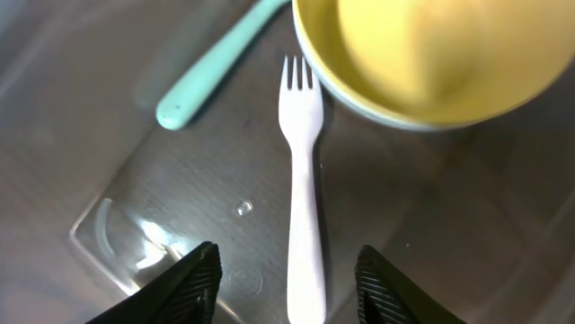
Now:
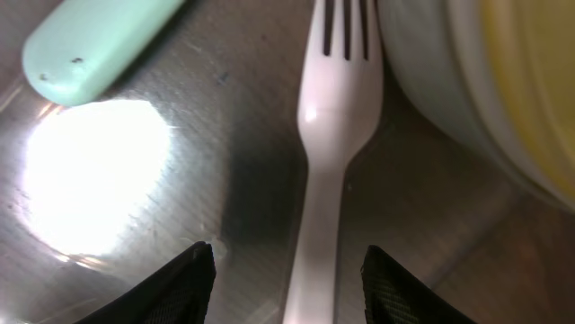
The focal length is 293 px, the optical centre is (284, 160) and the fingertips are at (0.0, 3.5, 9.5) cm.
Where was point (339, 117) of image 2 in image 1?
[300, 117]
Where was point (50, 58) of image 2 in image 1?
[167, 107]
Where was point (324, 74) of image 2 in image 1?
[289, 99]
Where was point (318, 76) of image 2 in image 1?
[286, 101]
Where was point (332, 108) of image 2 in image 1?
[296, 114]
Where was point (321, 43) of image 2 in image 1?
[288, 89]
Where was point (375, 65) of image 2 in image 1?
[316, 90]
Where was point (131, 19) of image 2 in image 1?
[199, 89]
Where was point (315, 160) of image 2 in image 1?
[293, 144]
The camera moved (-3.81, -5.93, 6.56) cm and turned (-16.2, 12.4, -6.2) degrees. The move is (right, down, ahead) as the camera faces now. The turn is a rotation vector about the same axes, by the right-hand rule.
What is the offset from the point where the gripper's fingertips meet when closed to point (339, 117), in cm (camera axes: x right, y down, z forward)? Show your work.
Match in image 1: (300, 117)
Lens distortion: small
Corrected for the turn = (300, 117) rotated by (16.2, -12.4, 6.2) degrees = (244, 24)
Disparity in x = 244 - 339 = -95 px
Pixels from centre = 244 - 284 = -40 px
Depth = (focal length * move right - pixels from centre * move ahead) / disparity = (293 * (-3.81) - (-40) * 6.56) / (-95) = (-1116.33 - (-262.4)) / (-95) = -853.93 / (-95) = 9.0 cm
Right of the camera = (x - centre x) * depth / focal length = (339 - 284) * 9.0 / 293 = 1.7 cm
Down from the camera = (y - centre y) * depth / focal length = (117 - 160) * 9.0 / 293 = -1.3 cm
From the fingertips = (right, down, depth) - fingertips = (1.7, -1.3, 9.0) - (0.0, 3.5, 9.5) = (1.7, -4.8, -0.5) cm
Between the fingers? no
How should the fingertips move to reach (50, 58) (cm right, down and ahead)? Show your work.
Match in image 1: (167, 107)
Lens distortion: small
Corrected for the turn = (167, 107) rotated by (16.2, -12.4, 6.2) degrees = (79, -20)
Disparity in y = -20 - 58 = -78 px
Pixels from centre = -20 - 160 = -180 px
Depth = (focal length * move down - pixels from centre * move ahead) / disparity = (293 * (-5.93) - (-180) * 6.56) / (-78) = (-1737.49 - (-1180.8)) / (-78) = -556.69 / (-78) = 7.1 cm
Right of the camera = (x - centre x) * depth / focal length = (50 - 284) * 7.1 / 293 = -5.7 cm
Down from the camera = (y - centre y) * depth / focal length = (58 - 160) * 7.1 / 293 = -2.5 cm
From the fingertips = (right, down, depth) - fingertips = (-5.7, -2.5, 7.1) - (0.0, 3.5, 9.5) = (-5.7, -6.0, -2.4) cm
Between the fingers? no
